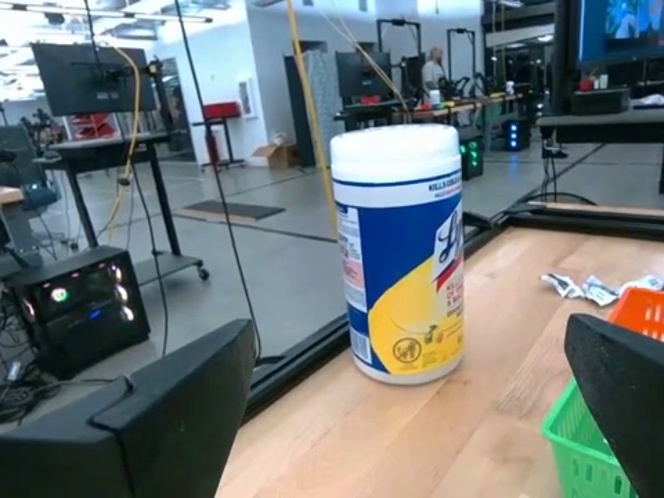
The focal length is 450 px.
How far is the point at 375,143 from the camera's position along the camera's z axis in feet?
1.02

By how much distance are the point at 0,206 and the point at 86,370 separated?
69.5 cm

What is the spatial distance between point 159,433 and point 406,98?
178.90 inches

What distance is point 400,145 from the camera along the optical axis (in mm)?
304

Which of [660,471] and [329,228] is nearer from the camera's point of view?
[660,471]

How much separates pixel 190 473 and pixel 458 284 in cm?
31.1

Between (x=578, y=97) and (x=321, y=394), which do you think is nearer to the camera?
(x=321, y=394)

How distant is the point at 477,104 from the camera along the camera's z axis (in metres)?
4.18

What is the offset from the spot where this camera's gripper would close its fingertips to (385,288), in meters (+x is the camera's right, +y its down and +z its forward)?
(0.023, 0.010, 0.233)

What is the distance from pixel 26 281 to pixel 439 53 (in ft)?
13.66

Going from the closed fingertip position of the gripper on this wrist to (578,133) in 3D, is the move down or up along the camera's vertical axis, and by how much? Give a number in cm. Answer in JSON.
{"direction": "up", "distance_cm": 28.9}

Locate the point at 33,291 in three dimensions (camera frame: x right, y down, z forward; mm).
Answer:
(-1087, 155, 1712)

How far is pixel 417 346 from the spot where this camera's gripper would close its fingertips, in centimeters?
26.5

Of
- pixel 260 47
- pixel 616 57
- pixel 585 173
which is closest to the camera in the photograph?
pixel 616 57

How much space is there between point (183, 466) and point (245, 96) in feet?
18.25

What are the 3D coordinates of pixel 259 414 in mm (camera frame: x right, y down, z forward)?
(-60, 138, 378)

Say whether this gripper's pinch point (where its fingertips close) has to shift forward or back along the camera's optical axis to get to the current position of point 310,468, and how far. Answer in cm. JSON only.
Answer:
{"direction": "forward", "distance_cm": 20.6}

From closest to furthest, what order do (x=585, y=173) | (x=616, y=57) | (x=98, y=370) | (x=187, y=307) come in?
(x=616, y=57) → (x=98, y=370) → (x=187, y=307) → (x=585, y=173)

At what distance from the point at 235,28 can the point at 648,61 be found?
4792 mm

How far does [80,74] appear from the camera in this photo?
1.89 m

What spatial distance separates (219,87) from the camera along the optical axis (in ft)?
17.65

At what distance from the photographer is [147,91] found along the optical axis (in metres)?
2.14

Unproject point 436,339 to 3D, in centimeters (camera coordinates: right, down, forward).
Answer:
(8.6, 7.5, 36.3)

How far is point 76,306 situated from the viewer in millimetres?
1817

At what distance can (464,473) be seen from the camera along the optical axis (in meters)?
0.29

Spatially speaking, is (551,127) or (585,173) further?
(585,173)

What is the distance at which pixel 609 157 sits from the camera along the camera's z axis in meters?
4.02
